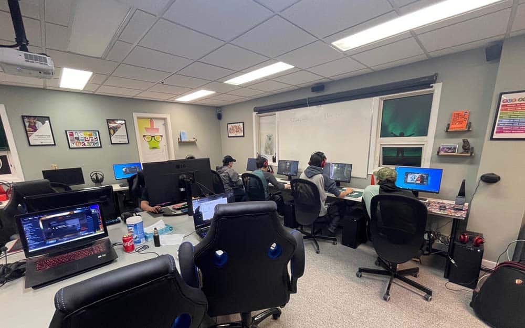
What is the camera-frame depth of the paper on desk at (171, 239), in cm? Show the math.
Edge pixels: (159, 240), (183, 239)
True size across the line of sight ≈ 18.4 cm
Size in pixels = √((183 − 159)² + (240 − 239)²) = 24 px
Focal length ≈ 190 px
Depth = focal length × true size / size in pixels = 190 × 18.4 / 24 = 145.7 cm
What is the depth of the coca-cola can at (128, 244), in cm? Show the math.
Edge pixels: (126, 234), (130, 253)
True size across the line of sight ≈ 13.5 cm
Size in pixels = √((130 − 126)² + (253 − 234)²) = 19 px
Depth = focal length × true size / size in pixels = 190 × 13.5 / 19 = 135.0 cm
